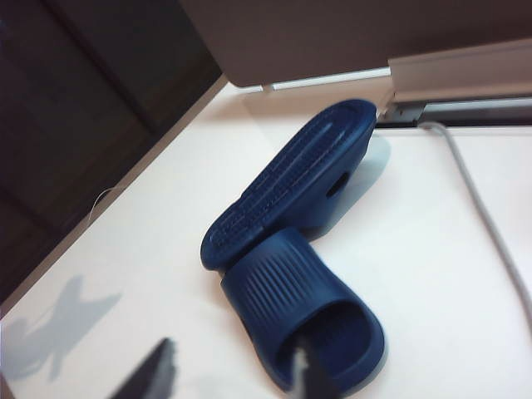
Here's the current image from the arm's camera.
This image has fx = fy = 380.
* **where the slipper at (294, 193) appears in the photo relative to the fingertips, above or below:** above
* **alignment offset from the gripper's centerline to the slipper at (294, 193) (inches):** 1 right, 5 down
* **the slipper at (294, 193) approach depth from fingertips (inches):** 12
